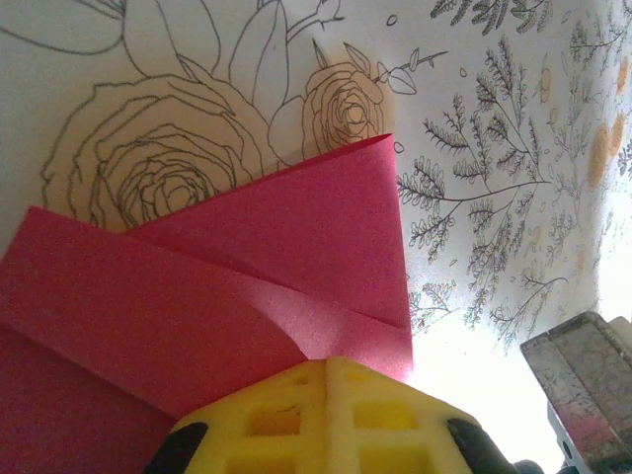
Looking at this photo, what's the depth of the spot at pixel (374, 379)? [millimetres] about 78 mm
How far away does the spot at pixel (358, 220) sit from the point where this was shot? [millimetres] about 90 mm
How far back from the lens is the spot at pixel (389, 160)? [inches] about 3.6 in
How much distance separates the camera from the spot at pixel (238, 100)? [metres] about 0.068 m
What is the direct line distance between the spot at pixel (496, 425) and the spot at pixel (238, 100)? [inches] about 7.9 in
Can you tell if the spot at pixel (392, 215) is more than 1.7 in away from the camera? yep
